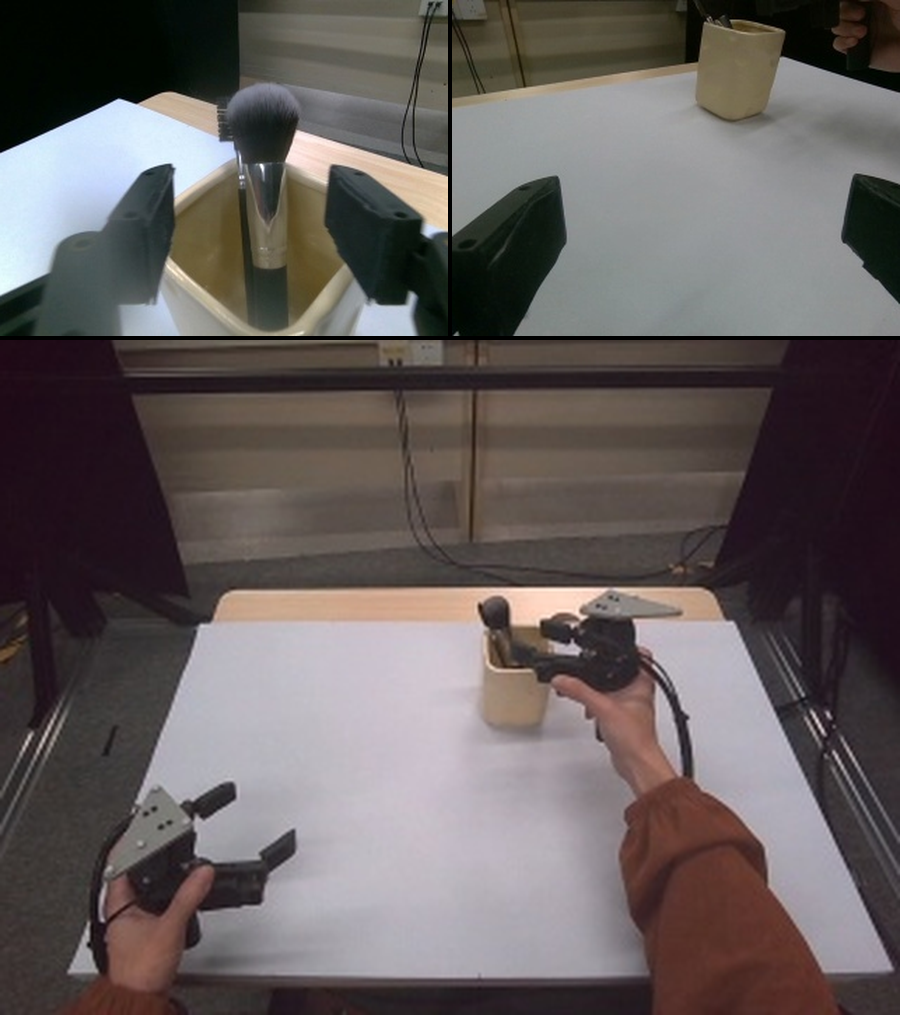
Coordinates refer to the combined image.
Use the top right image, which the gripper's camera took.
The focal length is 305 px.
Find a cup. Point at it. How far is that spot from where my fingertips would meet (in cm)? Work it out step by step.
Where the fingertips would meet: pixel (699, 188), depth ≈ 11.4 cm
Cup: pixel (739, 66), depth ≈ 35.0 cm
Ahead = object depth - fingertip depth = 35.0 - 11.4 = 23.6 cm
Right of the fingertips ≈ 6.7 cm
Down from the fingertips ≈ -12.5 cm
Total distance = √(ahead² + right² + down²) = √(23.6² + 6.7² + (-12.5)²) = 27.5 cm
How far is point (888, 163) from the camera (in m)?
0.341
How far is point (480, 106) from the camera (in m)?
0.374
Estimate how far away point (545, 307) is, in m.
0.174
